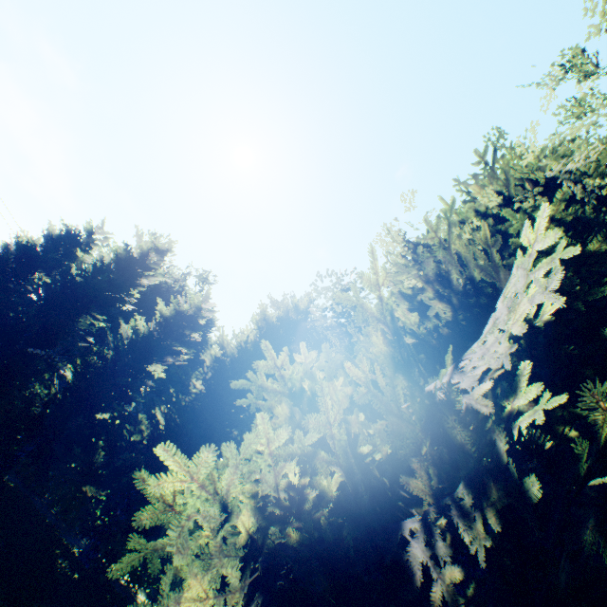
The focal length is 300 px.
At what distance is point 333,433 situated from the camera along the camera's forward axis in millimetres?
3920

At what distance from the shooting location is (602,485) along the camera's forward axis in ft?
9.70

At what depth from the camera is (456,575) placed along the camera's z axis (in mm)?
2734

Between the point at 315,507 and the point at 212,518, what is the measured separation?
131 cm

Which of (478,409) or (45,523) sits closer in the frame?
(478,409)

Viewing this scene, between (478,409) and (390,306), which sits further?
(390,306)

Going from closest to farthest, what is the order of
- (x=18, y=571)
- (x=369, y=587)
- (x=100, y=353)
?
(x=369, y=587) → (x=18, y=571) → (x=100, y=353)

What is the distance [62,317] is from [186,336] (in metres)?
6.98

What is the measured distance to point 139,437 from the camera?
562 inches

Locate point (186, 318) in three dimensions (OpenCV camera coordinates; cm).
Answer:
(-672, 84, 1742)

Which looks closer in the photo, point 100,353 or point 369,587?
point 369,587

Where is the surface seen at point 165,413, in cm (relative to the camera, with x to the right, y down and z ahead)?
(-632, 502, 1391)

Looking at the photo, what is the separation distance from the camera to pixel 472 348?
4.70 m

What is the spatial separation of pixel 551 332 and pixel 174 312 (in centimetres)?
1667

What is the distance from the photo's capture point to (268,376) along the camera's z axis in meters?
15.9

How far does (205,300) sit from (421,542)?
59.5 feet

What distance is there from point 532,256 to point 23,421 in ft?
55.9

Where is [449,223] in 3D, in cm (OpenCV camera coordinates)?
(359, -197, 748)

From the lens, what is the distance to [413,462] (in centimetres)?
456

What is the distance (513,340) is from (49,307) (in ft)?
62.6

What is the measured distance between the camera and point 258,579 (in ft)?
12.3

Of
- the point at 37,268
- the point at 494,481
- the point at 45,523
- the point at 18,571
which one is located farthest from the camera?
the point at 37,268

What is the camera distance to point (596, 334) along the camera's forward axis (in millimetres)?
6090
